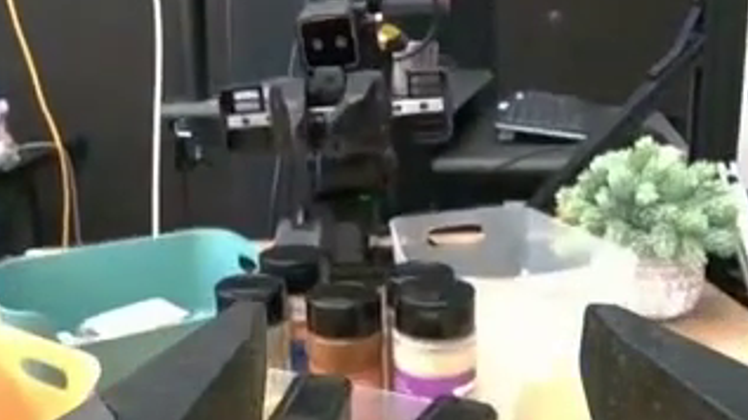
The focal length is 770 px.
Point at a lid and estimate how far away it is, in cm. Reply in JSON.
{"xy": [343, 307], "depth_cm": 42.7}
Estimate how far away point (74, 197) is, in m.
2.824
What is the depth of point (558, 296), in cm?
65.9
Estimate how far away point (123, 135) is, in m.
2.770
